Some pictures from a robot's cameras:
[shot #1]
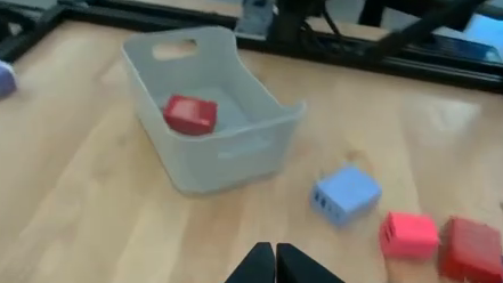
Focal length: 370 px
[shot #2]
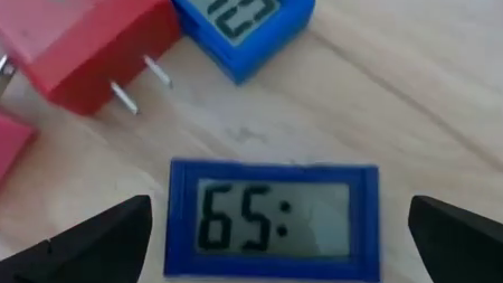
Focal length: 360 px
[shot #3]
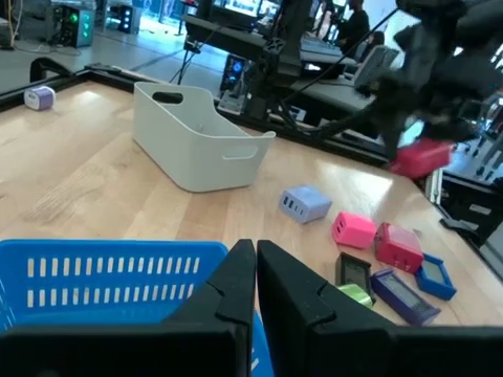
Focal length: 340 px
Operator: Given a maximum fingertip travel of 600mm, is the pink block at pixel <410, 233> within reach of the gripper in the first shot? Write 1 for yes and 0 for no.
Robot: 1
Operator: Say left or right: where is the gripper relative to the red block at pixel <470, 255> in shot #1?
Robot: left
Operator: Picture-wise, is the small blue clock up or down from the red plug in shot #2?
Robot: down
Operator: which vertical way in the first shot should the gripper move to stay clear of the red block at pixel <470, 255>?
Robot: up
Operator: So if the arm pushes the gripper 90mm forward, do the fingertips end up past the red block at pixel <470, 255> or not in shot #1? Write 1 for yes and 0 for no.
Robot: 0
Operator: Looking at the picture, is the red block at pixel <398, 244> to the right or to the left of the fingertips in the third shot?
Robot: right
